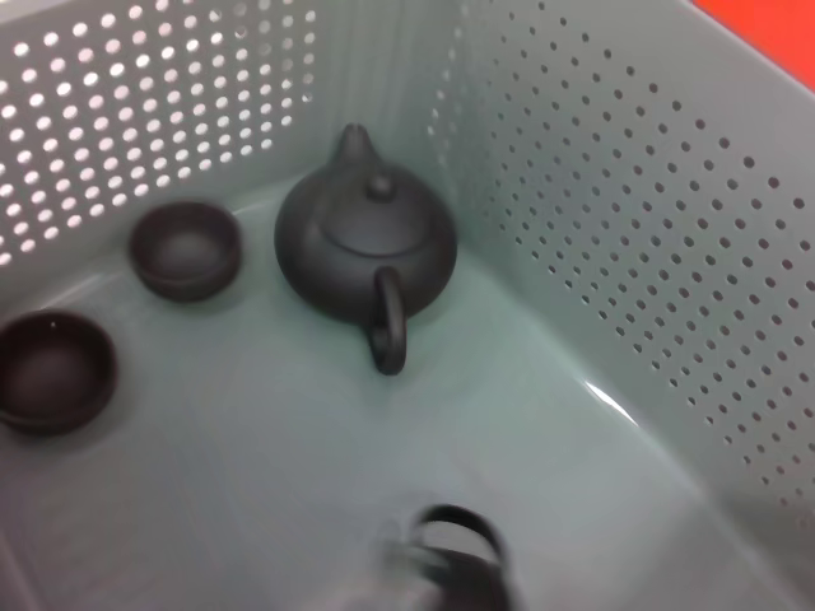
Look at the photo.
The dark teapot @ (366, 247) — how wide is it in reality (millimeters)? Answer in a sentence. The span of the dark teapot @ (366, 247) from edge to edge is 82 mm.
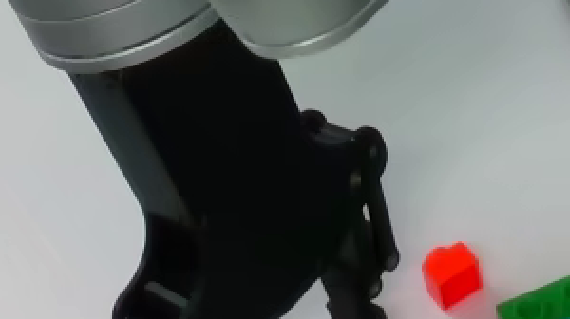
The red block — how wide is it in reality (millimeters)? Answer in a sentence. The span of the red block from edge to edge is 17 mm.
